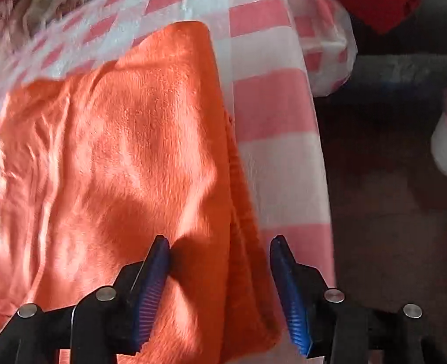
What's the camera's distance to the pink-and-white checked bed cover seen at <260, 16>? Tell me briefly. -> 0.218 m.
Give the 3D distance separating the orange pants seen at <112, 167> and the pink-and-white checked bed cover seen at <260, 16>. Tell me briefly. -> About 0.188 m.
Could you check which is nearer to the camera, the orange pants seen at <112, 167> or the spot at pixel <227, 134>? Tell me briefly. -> Should be the spot at pixel <227, 134>.
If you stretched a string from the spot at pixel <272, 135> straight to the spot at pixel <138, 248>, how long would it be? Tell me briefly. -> roughly 0.103 m
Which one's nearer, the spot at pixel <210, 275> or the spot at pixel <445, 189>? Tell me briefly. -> the spot at pixel <210, 275>
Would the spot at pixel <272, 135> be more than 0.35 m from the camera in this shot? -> No
